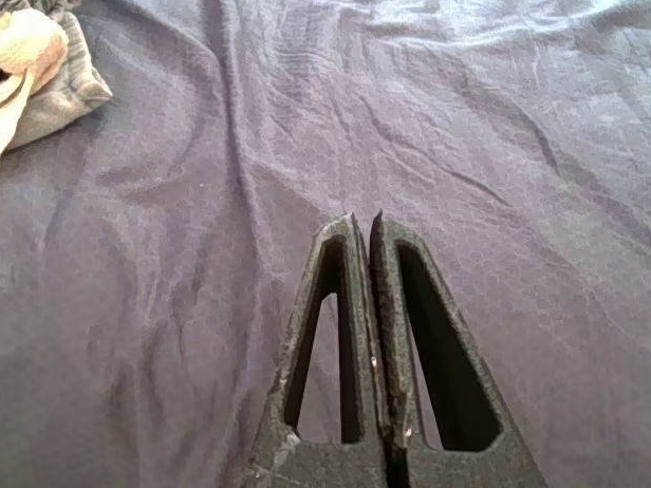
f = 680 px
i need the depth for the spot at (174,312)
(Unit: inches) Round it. 15 inches.
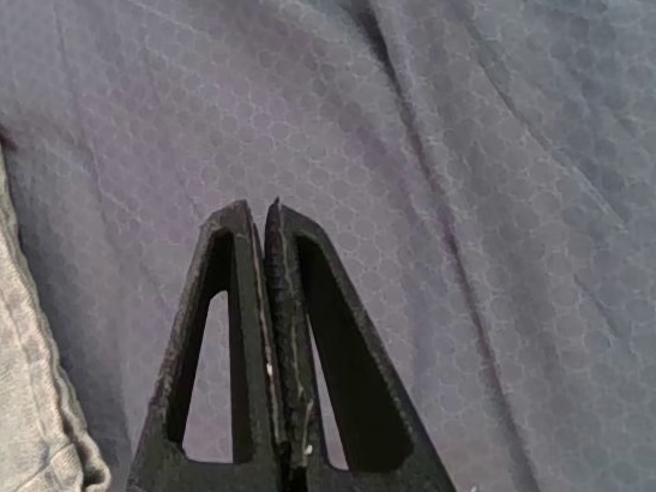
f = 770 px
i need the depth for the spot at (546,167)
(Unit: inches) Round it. 10 inches.
